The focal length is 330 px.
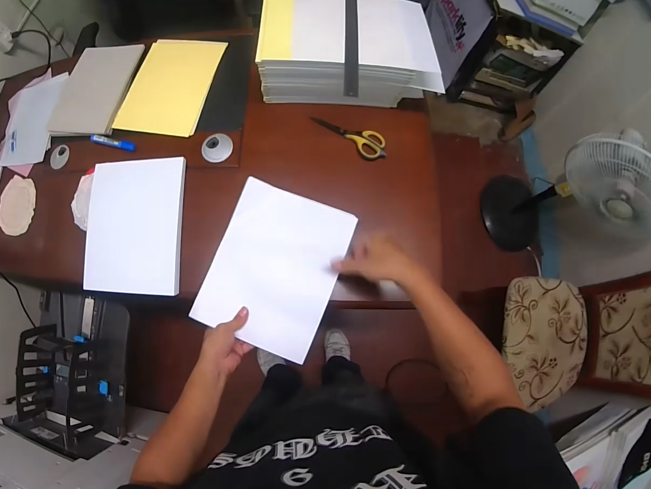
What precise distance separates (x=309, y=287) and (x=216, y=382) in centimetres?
21.9

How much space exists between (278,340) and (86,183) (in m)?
0.551

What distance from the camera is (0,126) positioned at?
1.926 ft

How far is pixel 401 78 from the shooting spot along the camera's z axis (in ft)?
1.812

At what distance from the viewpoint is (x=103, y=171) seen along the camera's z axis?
57.5 cm

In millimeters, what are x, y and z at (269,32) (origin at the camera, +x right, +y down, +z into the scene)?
(-88, -400, 527)

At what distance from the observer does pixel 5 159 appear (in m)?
0.588

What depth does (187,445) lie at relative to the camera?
1.162ft

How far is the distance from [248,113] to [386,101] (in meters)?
0.299

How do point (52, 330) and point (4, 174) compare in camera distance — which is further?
point (52, 330)

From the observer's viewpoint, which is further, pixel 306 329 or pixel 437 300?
pixel 306 329

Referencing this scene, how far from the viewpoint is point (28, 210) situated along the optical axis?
1.904 feet

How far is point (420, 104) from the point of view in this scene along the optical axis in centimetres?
70.2

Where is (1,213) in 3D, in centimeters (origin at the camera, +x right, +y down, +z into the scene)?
(-86.1, -7.3, 56.4)

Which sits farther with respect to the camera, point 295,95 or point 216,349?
point 295,95

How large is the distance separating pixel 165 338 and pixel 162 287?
496 mm

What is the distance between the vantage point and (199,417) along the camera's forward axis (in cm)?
39.9

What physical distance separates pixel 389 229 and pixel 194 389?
44.7 cm

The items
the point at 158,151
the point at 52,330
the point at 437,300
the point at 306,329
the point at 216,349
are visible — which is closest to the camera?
the point at 437,300

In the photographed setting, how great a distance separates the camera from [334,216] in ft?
1.939

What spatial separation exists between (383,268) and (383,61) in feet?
1.212

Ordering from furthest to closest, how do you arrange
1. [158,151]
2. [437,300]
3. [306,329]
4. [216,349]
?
1. [158,151]
2. [306,329]
3. [216,349]
4. [437,300]

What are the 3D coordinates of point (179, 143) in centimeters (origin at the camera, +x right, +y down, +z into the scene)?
(-30.9, -21.8, 63.8)
